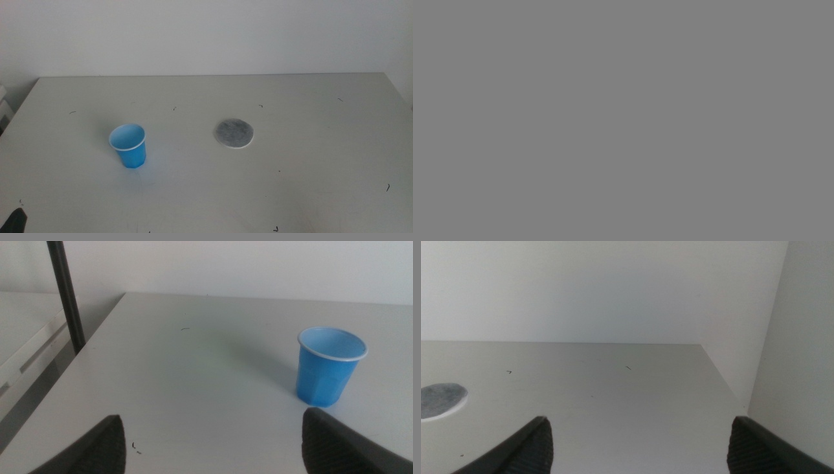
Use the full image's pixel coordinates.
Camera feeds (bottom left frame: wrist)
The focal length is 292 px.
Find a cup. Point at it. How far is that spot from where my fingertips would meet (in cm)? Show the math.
Where the fingertips would meet: at (216, 434), depth ≈ 11.9 cm
Cup: at (329, 367), depth ≈ 31.4 cm
Ahead = object depth - fingertip depth = 31.4 - 11.9 = 19.5 cm
Right of the fingertips ≈ 12.8 cm
Down from the fingertips ≈ -2.0 cm
Straight-line distance = sqrt(ahead^2 + right^2 + down^2) = sqrt(19.5^2 + 12.8^2 + (-2.0)^2) = 23.4 cm
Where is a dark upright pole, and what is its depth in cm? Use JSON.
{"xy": [68, 296], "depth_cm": 42.0}
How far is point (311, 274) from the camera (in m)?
0.608
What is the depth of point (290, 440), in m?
0.311
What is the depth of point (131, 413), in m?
0.336
